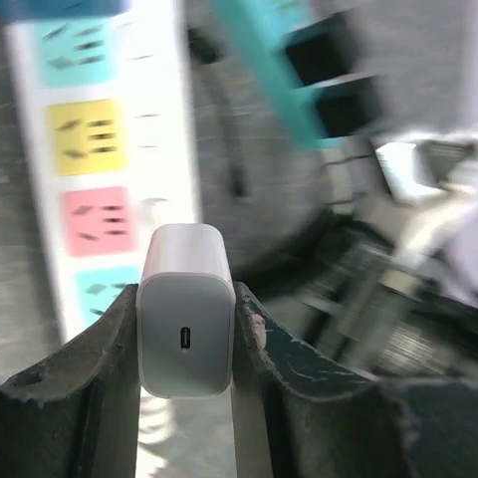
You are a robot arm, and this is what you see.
If the white charger and the white power strip traded places in a tray, with the white power strip moving to where the white charger is, which way in the image would the white power strip move, right or left? right
Does moving the white power strip rightward, as the camera sees it, eat into the gap between it and the white charger? yes
